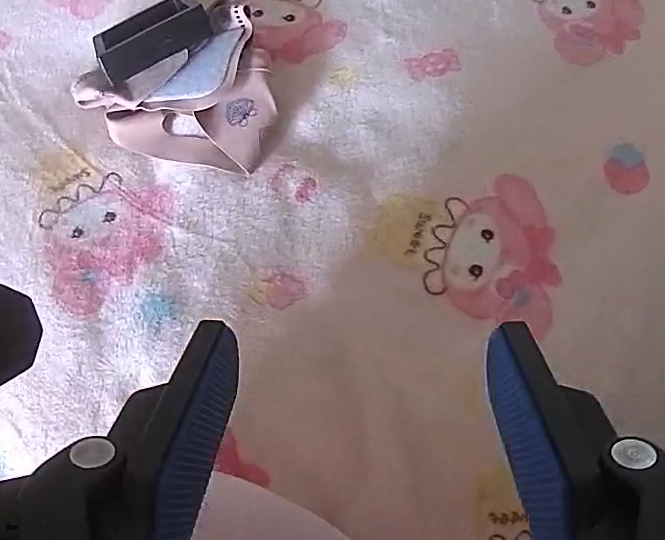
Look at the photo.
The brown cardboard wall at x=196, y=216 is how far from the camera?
I can't spot any brown cardboard wall.
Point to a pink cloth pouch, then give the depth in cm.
x=209, y=115, 32.1 cm
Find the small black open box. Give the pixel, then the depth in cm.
x=155, y=36, 31.9 cm
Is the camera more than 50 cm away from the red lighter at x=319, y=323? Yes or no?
I'd need a view that shows the red lighter, and this one doesn't.
